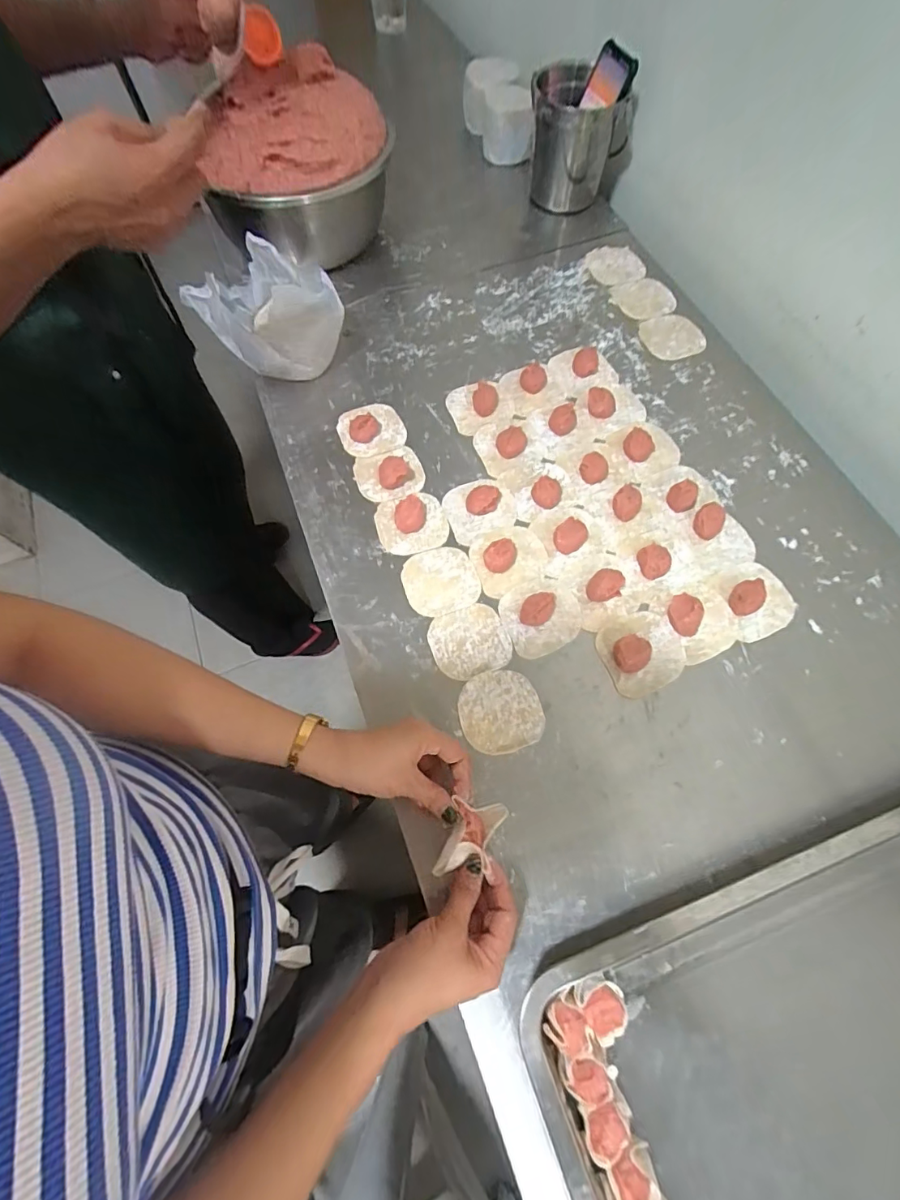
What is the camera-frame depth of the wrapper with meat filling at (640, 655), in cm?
48.4
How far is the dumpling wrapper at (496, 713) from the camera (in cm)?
47.2
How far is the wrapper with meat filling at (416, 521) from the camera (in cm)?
55.0
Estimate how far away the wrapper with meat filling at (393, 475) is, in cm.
57.3
